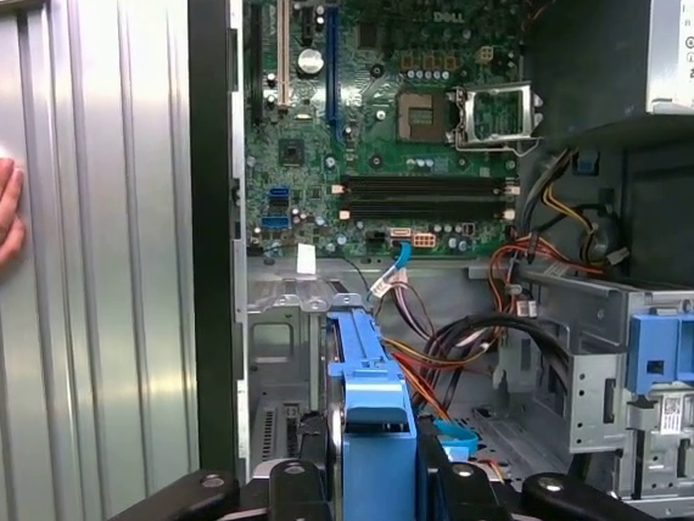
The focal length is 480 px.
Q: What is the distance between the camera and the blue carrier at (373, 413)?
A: Depth: 13.7 cm.
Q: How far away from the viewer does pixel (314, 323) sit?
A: It's roughly 27.1 cm from the lens.
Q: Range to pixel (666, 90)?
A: Somewhere near 28.4 cm.
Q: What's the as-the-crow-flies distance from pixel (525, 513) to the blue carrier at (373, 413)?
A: About 4.6 cm, straight-line.
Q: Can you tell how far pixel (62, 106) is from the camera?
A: 38.6 cm from the camera.
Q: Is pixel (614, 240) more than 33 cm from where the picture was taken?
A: yep
